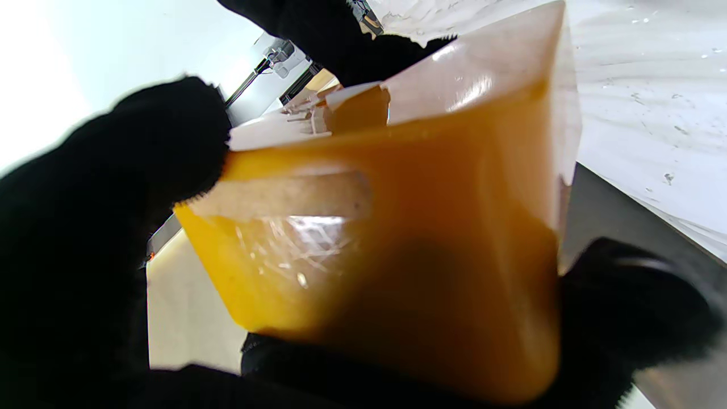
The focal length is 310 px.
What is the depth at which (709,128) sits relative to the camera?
0.26 metres

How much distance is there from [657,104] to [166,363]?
1139 mm

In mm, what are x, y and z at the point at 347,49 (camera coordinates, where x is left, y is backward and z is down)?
(5, -125, -65)

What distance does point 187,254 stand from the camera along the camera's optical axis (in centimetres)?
102.0

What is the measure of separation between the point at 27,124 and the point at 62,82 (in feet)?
0.74

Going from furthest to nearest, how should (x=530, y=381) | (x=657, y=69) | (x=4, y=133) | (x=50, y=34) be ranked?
(x=4, y=133) > (x=50, y=34) > (x=657, y=69) > (x=530, y=381)

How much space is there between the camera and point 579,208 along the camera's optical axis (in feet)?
1.65

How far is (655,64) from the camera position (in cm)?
25.8

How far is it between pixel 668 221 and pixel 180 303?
3.725ft

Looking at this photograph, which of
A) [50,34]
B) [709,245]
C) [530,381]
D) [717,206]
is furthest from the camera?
[50,34]

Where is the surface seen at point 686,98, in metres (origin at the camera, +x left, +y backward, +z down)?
(-0.276, -0.257, -0.094)

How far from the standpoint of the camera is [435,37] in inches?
24.29

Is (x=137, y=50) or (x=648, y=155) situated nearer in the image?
(x=648, y=155)

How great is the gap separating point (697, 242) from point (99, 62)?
1657 millimetres

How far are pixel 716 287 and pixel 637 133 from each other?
0.24m

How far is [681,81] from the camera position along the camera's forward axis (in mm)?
249

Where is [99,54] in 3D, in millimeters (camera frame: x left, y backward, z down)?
(926, -1085, -551)

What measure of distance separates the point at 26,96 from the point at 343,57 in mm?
1553

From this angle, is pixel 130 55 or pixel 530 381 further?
pixel 130 55

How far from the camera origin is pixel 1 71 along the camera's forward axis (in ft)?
3.29

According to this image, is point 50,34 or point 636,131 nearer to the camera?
point 636,131

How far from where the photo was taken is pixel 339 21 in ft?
0.40

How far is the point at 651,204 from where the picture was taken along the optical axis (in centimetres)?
42.6
